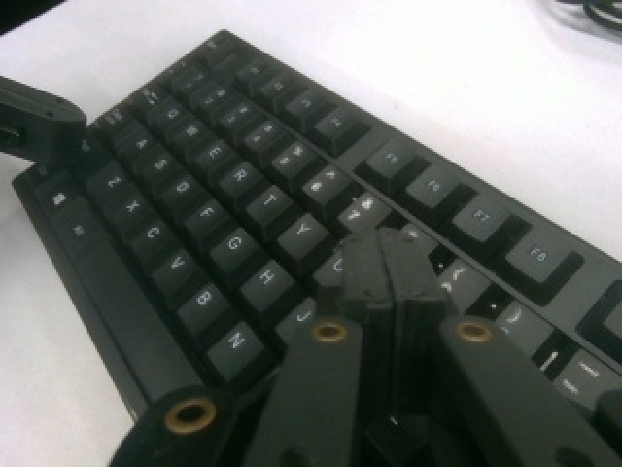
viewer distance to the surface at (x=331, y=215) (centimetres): 14.2
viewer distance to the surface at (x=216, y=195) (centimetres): 16.4
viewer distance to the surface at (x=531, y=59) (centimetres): 18.6
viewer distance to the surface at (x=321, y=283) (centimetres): 12.7
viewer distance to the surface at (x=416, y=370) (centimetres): 7.3
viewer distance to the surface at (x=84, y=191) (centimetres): 18.5
